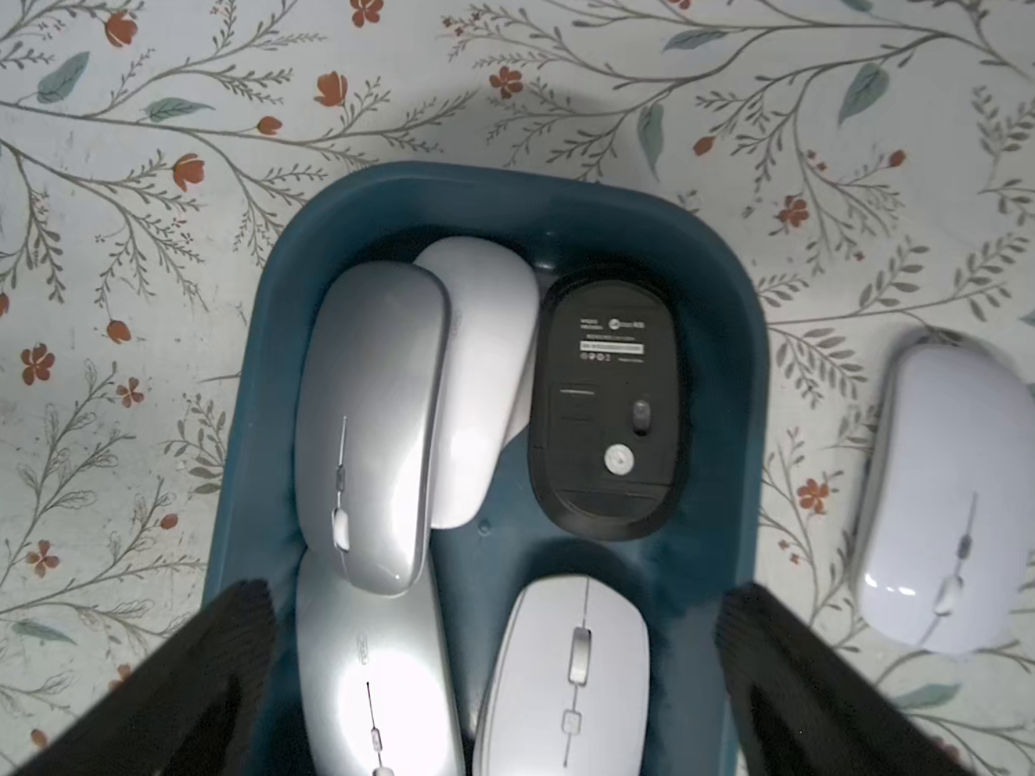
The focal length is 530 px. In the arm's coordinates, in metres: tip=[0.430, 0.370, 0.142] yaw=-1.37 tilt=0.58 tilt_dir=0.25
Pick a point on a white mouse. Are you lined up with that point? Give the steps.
White mouse: pixel (486, 275)
Spot straight below the gripper: (518, 482)
Offset right in the image ~ -0.012 m
Offset up in the image ~ 0.076 m
Image right, in the arm's axes = (cos(yaw), sin(yaw)) = (cos(-1.37), sin(-1.37)) = (0.199, -0.980)
Image up, in the arm's axes = (-sin(yaw), cos(yaw)) = (0.980, 0.199)
Move = offset right * image right + offset up * image up = -0.012 * (0.199, -0.980) + 0.076 * (0.980, 0.199) = (0.072, 0.027) m
New position = tip + move = (0.430, 0.370) + (0.072, 0.027) = (0.502, 0.397) m
Distance to move = sqrt(0.072**2 + 0.027**2) = 0.077 m
Lined up (within 0.02 m)? 0.077 >= 0.02, so no
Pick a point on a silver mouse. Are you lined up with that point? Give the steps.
Silver mouse: pixel (371, 376)
Spot straight below the gripper: (518, 482)
Offset right in the image ~ -0.048 m
Offset up in the image ~ 0.039 m
Image right, in the arm's axes = (cos(yaw), sin(yaw)) = (cos(-1.37), sin(-1.37)) = (0.199, -0.980)
Image up, in the arm's axes = (-sin(yaw), cos(yaw)) = (0.980, 0.199)
Move = offset right * image right + offset up * image up = -0.048 * (0.199, -0.980) + 0.039 * (0.980, 0.199) = (0.029, 0.055) m
New position = tip + move = (0.430, 0.370) + (0.029, 0.055) = (0.459, 0.425) m
Distance to move = sqrt(0.029**2 + 0.055**2) = 0.062 m
Lined up (within 0.02 m)? 0.062 >= 0.02, so no
